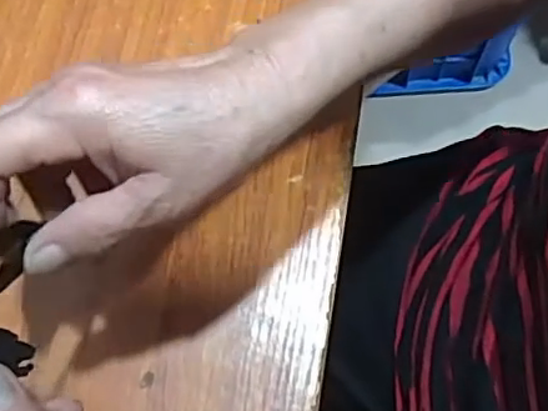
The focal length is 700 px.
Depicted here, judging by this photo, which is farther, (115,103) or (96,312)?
(96,312)

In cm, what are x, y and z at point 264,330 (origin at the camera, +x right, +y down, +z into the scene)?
(-0.5, 6.4, 36.2)

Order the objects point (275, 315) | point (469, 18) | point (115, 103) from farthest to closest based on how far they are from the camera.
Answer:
1. point (275, 315)
2. point (469, 18)
3. point (115, 103)

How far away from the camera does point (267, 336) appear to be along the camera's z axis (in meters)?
0.36

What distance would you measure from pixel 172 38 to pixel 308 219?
143 millimetres

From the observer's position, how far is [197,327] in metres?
0.36

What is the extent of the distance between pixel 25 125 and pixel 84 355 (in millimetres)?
153

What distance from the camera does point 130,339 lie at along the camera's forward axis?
362 mm

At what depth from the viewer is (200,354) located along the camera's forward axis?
1.176ft

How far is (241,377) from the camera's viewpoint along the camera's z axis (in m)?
0.35

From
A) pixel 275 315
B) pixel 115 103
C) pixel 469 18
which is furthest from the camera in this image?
pixel 275 315

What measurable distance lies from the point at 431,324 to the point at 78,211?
0.800 ft

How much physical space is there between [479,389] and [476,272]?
0.07m

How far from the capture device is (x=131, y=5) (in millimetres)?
436

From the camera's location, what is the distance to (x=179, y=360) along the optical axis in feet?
1.17

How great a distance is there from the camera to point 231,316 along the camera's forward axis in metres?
0.37

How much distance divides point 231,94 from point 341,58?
52 mm

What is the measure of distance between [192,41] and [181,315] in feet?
0.56

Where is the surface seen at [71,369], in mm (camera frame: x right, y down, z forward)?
(-104, 84, 356)

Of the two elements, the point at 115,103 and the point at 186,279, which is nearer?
the point at 115,103

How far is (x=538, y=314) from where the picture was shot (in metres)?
0.30

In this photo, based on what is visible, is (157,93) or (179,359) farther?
(179,359)

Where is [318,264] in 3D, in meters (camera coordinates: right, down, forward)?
(0.023, 0.031, 0.375)
